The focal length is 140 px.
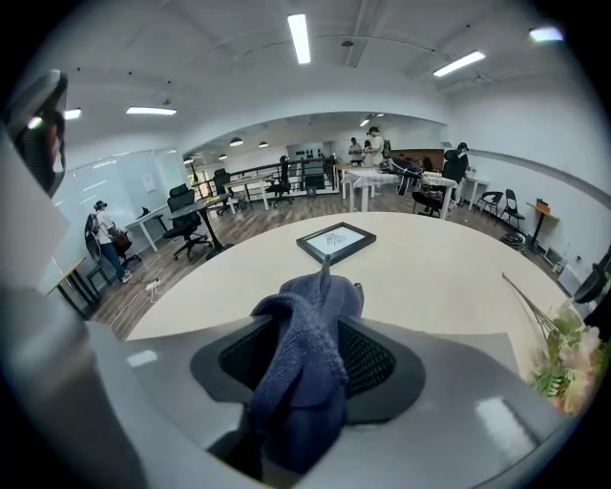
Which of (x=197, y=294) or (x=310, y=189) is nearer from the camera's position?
(x=197, y=294)

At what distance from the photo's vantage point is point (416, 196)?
1.744 m

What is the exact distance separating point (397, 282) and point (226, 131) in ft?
15.384

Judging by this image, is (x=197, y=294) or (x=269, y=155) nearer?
(x=197, y=294)

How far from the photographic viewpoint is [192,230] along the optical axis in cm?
185.4

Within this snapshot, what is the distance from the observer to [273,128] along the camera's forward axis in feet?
14.835

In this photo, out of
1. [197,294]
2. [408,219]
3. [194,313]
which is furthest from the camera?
[408,219]

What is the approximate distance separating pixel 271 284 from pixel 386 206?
3020 millimetres

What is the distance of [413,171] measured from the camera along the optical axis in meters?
1.143

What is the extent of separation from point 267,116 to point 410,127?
200.64 inches

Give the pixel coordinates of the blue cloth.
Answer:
(305,354)

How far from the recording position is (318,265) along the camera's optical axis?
277 mm

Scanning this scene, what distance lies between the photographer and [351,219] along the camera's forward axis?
0.447 meters

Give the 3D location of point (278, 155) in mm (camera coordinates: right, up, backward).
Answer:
(-1078, 3502, -5096)

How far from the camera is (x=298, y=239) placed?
34.2 cm

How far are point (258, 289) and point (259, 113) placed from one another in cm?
431.2

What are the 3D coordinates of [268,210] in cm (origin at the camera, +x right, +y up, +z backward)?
(-83.3, 75.4, -314.5)

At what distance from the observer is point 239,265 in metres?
0.300
